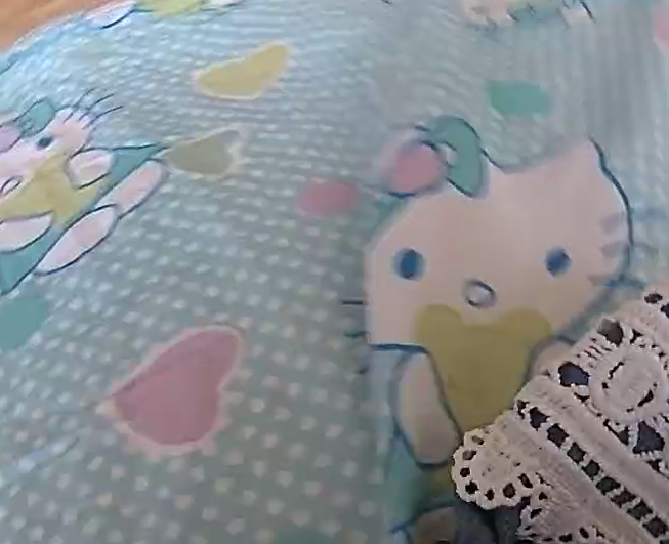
The distance between the lens and the surface at <182, 183> is 19 centimeters.
The distance separating the surface at <83, 386> and the surface at <30, 235> is roughly 7 centimeters.
Between the surface at <94, 115> and the surface at <182, 183>, the distance is 7 centimeters.
